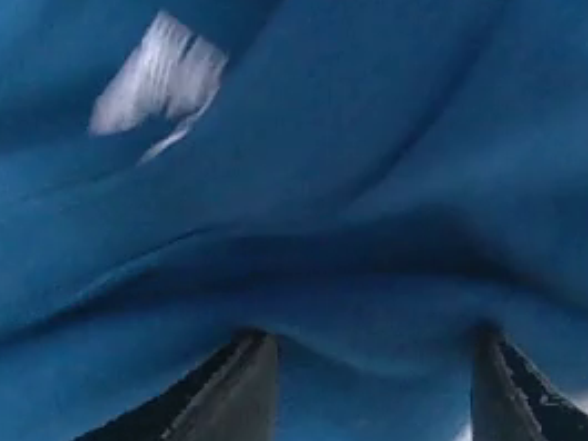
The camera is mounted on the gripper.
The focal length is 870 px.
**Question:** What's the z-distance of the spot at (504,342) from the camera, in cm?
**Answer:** The spot at (504,342) sits about 13.1 centimeters away.

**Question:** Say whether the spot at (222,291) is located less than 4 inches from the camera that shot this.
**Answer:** nope

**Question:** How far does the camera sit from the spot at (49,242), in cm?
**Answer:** Looks like 14.1 centimeters.

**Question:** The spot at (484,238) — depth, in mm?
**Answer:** 142 millimeters.

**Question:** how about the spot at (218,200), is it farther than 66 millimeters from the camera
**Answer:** yep

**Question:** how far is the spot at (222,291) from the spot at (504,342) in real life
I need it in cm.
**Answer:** About 4.8 centimeters.

